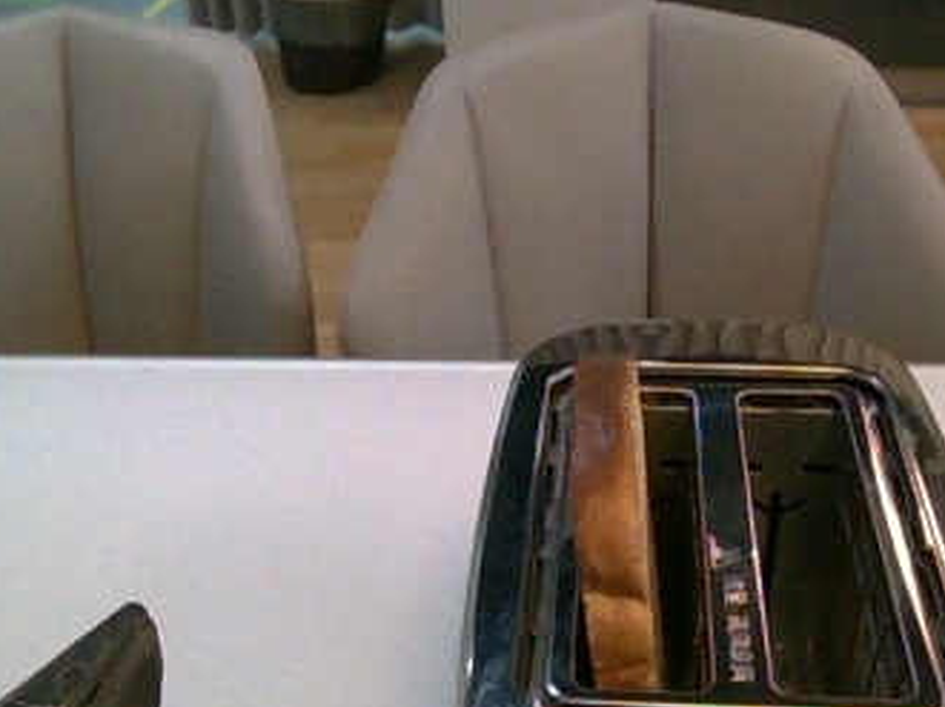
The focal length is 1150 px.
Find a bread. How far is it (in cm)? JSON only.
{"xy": [619, 576], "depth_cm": 30.5}
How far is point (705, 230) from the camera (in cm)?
92.2
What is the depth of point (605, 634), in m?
0.30
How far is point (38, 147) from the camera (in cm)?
95.3
